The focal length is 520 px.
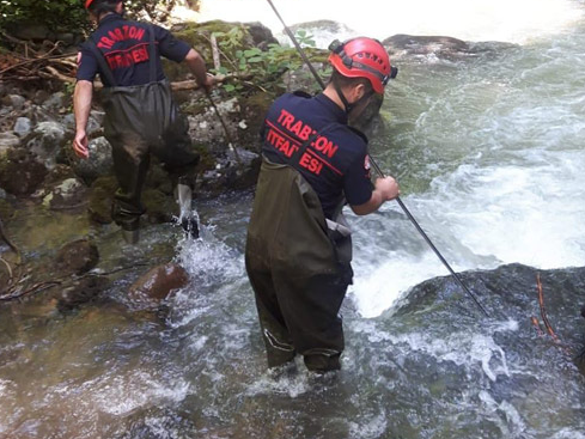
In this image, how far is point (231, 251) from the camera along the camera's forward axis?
5.03 meters

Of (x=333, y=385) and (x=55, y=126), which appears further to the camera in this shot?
(x=55, y=126)

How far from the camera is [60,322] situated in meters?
4.09

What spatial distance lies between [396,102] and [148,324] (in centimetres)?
578

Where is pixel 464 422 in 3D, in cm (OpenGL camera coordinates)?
(111, -131, -341)

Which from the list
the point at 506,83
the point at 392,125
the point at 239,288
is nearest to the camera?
the point at 239,288

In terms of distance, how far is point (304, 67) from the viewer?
720cm

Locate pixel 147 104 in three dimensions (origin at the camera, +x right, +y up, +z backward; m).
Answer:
(-1.21, 0.96, -4.33)

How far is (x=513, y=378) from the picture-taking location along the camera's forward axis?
12.1ft

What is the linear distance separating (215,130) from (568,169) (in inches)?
175

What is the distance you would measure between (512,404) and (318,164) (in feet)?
7.08

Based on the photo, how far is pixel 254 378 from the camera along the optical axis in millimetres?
3695

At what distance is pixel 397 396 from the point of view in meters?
3.61

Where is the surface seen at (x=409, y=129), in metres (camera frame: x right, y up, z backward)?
(1.69, 1.30, -7.56)

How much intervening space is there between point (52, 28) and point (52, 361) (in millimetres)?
5552

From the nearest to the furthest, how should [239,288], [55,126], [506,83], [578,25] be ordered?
[239,288] < [55,126] < [506,83] < [578,25]

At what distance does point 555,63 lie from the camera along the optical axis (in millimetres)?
9576

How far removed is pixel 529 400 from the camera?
139 inches

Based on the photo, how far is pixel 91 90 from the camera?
4.10 meters

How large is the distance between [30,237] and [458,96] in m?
6.82

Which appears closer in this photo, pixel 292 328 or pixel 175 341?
pixel 292 328

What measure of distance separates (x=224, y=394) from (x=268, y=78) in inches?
169

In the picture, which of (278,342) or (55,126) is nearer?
(278,342)
